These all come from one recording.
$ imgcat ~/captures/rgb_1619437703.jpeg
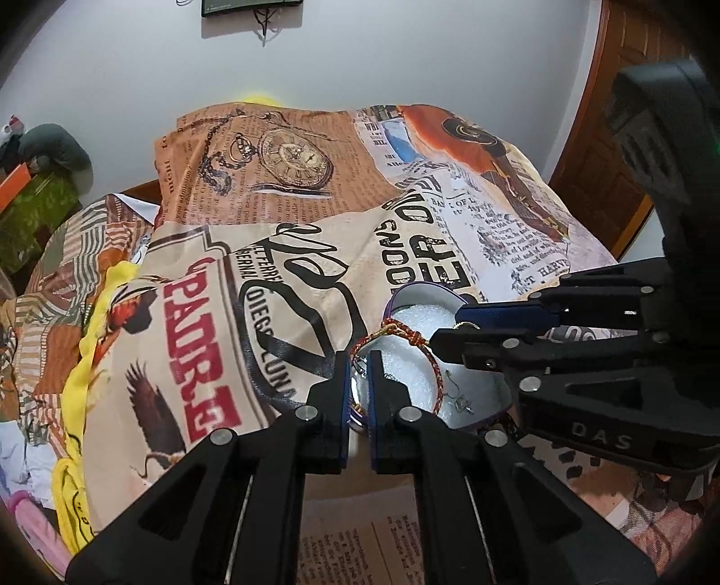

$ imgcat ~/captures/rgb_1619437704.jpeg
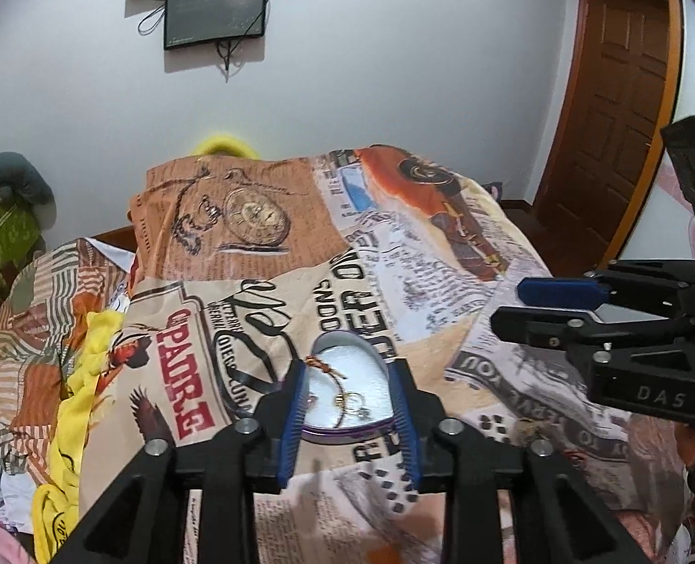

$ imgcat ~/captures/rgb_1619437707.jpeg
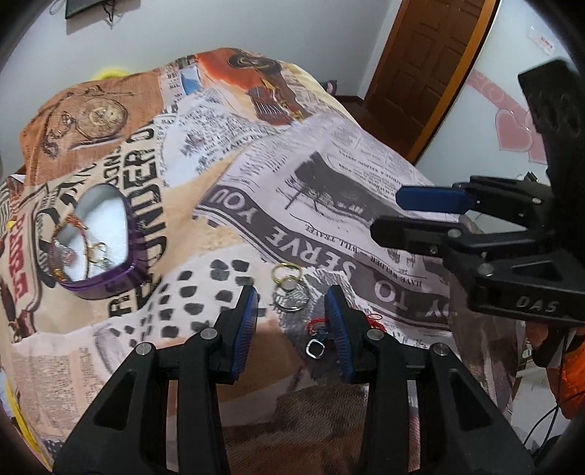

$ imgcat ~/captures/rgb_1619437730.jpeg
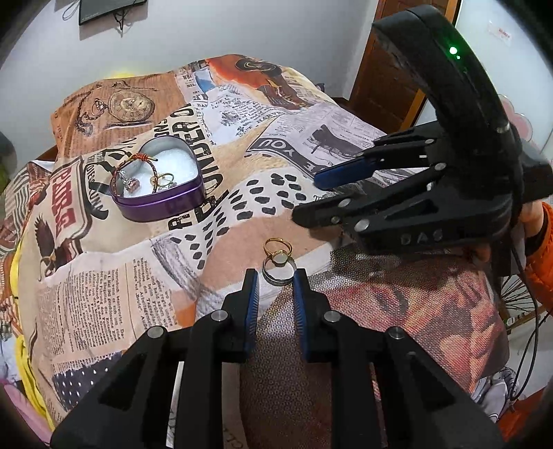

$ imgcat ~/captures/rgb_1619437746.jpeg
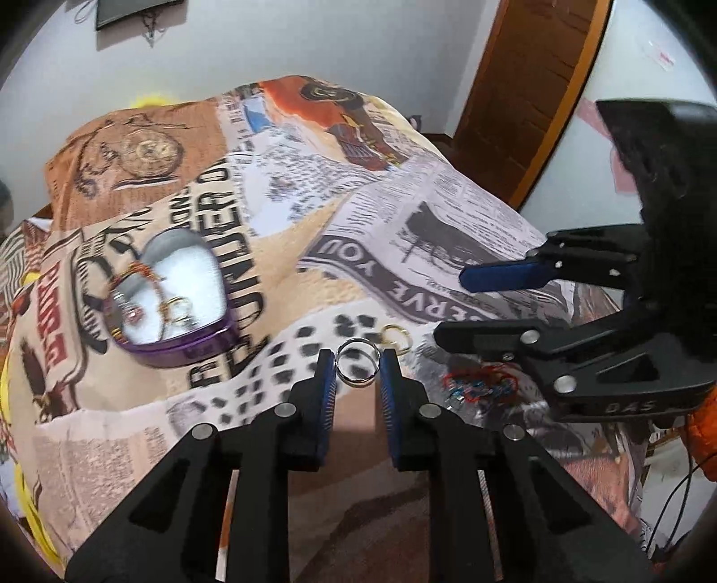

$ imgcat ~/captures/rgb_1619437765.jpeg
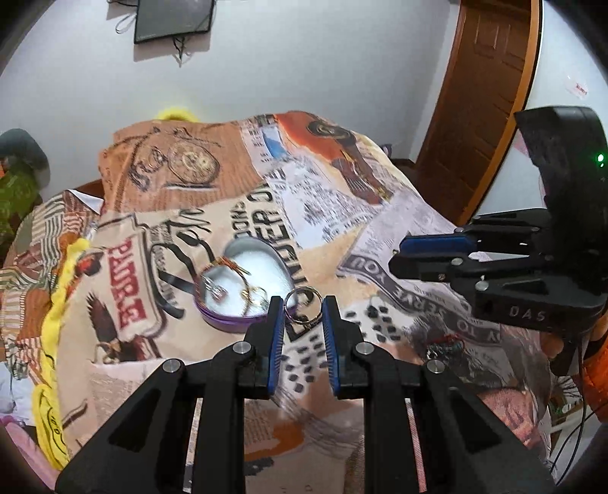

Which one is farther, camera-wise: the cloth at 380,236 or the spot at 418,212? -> spot at 418,212
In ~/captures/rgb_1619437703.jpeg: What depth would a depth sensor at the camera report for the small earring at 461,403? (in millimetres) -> 140
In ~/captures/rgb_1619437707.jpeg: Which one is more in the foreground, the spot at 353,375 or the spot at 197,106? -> spot at 353,375
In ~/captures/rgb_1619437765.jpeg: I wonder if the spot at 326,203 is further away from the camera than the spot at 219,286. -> Yes.
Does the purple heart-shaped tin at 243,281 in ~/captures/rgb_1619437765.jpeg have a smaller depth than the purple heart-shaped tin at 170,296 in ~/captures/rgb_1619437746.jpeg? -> No.
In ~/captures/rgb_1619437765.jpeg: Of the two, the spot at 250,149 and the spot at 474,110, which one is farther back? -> spot at 474,110
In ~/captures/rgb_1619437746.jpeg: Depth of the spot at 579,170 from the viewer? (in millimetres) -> 773
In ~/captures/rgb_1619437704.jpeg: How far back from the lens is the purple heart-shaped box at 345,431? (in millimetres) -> 214
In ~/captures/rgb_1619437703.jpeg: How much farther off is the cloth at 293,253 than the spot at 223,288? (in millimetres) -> 68
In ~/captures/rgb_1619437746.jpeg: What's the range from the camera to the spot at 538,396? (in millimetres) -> 124
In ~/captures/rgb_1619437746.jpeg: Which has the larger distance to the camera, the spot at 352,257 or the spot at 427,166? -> spot at 427,166
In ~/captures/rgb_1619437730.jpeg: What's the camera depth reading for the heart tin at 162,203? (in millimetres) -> 174
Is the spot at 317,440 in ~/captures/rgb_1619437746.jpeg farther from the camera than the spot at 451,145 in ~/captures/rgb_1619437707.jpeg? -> No.
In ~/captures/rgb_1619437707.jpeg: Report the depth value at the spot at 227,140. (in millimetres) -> 223
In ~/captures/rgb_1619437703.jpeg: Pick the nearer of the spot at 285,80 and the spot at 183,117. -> spot at 183,117
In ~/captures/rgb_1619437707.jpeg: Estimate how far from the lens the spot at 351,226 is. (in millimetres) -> 174
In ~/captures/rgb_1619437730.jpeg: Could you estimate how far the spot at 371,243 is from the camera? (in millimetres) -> 92
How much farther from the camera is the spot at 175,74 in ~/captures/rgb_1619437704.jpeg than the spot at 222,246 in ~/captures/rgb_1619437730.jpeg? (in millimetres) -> 732
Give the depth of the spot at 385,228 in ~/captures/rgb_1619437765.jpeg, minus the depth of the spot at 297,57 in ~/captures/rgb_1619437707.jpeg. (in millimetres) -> -931
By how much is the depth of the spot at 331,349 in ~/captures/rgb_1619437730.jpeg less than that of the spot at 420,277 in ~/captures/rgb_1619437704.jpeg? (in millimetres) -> 321
